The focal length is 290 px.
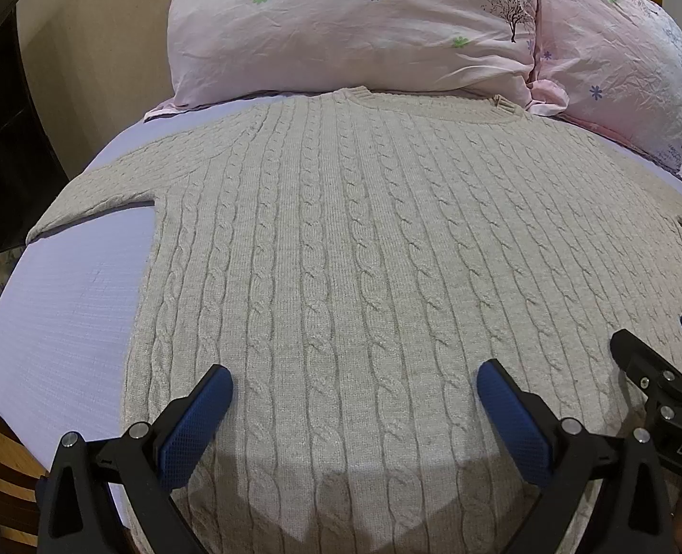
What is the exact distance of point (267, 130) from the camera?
0.23 meters

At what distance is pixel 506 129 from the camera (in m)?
0.23

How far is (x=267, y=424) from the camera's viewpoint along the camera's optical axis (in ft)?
0.32

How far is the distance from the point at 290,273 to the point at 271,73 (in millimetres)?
276

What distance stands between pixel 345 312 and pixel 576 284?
0.13 metres

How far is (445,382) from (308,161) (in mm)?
165

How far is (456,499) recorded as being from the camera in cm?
7.6

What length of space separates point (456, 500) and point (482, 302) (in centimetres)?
8.7

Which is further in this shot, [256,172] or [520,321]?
[256,172]

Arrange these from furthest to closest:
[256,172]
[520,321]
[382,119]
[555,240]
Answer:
[382,119], [256,172], [555,240], [520,321]

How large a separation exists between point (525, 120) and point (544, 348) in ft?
0.94

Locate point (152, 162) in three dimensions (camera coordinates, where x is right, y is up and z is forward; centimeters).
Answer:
(-17.3, 10.4, 21.4)

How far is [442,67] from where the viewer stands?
0.27 m

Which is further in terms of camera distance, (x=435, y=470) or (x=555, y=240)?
(x=555, y=240)

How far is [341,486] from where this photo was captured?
84 mm

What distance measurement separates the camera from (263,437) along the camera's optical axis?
0.10m

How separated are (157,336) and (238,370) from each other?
0.05m

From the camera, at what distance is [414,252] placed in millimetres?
142

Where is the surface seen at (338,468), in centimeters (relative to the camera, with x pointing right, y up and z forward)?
(-0.2, -6.7, 8.8)

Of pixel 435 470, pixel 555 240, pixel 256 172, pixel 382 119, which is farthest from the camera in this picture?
pixel 382 119

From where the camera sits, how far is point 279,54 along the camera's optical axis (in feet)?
0.84

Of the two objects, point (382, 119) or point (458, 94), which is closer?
point (382, 119)

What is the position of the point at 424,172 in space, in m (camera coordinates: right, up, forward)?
(0.055, 0.071, 0.184)
